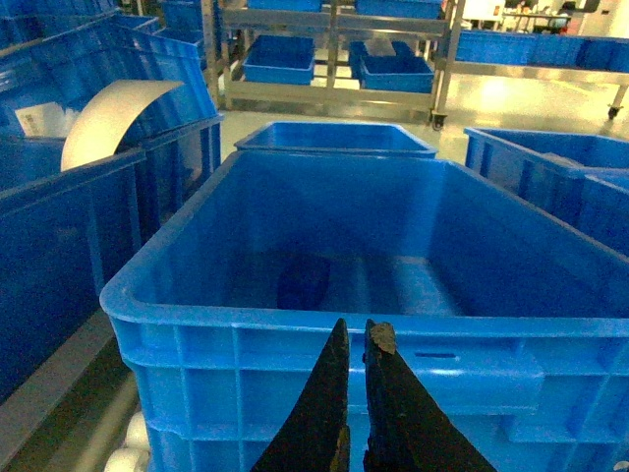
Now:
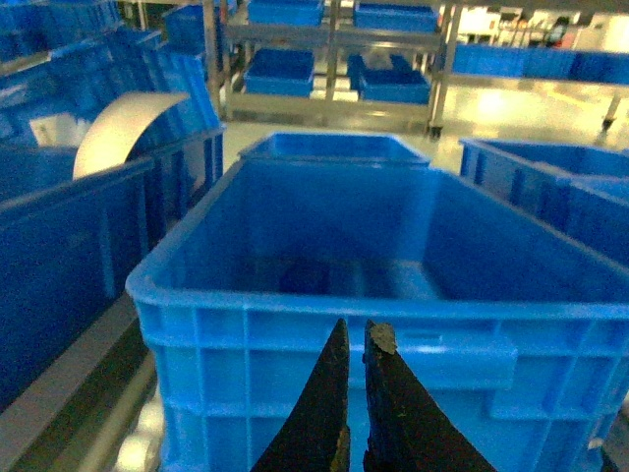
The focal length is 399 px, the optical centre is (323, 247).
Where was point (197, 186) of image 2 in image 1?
[193, 178]
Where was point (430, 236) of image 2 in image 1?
[436, 231]
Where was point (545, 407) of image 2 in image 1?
[570, 430]
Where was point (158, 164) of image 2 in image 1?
[151, 155]
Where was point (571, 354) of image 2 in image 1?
[601, 373]
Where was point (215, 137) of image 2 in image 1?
[212, 126]
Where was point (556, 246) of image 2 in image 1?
[576, 247]
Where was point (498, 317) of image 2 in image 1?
[521, 335]
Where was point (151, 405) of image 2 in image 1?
[140, 416]
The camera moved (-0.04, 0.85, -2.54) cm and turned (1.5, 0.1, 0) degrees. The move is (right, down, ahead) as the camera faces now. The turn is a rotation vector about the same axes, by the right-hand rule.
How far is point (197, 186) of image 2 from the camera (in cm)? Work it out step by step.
Same point in image 1: (193, 178)
Lens distortion: small
With the camera's turn undone = (193, 178) rotated by (-1.5, -0.1, 0) degrees = (193, 189)
Disparity in x = 193 - 197 = -4 px, too small to triangulate
Depth: about 86.0 cm
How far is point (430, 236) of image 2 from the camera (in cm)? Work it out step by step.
Same point in image 1: (436, 231)
Lens distortion: small
With the camera's turn undone = (436, 231) rotated by (-1.5, -0.1, 0) degrees = (435, 241)
Disparity in x = 435 - 430 = 5 px, too small to triangulate
Depth: about 61.7 cm
